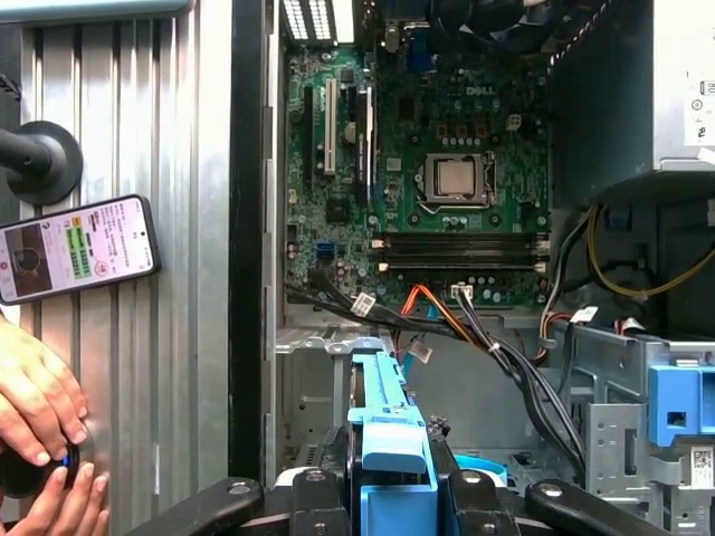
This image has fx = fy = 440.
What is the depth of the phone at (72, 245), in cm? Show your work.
True size: about 7.7 cm
Opposite edges: (65, 211), (82, 288)
Apparent size = sqrt((82 - 65)^2 + (288 - 211)^2) = 79 px
Distance = focal length * true size / apparent size = 440 * 7.7 / 79 = 42.9 cm
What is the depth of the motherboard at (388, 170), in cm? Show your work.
True size: about 24.5 cm
Opposite edges: (286, 169), (547, 173)
Apparent size = sqrt((547 - 286)^2 + (173 - 169)^2) = 261 px
Distance = focal length * true size / apparent size = 440 * 24.5 / 261 = 41.3 cm
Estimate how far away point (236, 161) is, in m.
0.258
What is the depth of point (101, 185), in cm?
43.4
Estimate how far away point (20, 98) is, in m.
0.439
